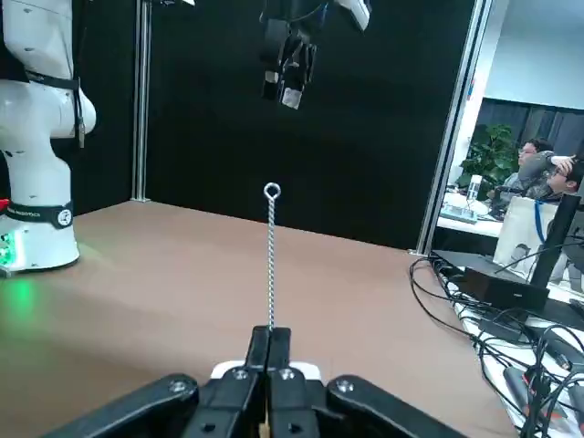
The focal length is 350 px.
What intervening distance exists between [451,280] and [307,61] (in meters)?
0.811

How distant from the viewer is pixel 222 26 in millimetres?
1232

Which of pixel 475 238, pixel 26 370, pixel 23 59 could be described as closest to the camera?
pixel 26 370

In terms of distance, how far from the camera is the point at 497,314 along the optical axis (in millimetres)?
854

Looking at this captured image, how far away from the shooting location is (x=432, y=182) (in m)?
1.247

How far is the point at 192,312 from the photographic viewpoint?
0.713 metres

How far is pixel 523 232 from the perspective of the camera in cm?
130.3

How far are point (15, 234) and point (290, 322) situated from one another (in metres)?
0.603

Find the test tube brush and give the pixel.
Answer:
[272,261]

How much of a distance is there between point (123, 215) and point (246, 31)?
0.773 metres

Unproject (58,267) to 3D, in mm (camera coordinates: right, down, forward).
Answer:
(-537, 108, 803)

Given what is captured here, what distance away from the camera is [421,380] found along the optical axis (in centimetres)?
61.3

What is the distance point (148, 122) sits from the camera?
1.362 m

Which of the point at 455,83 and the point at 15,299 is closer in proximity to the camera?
the point at 15,299

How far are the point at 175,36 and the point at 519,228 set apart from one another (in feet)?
4.756

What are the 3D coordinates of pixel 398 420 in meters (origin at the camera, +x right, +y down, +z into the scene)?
(0.026, 0.049, 0.086)

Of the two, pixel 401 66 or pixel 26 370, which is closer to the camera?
pixel 26 370

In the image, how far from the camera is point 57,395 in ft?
1.548
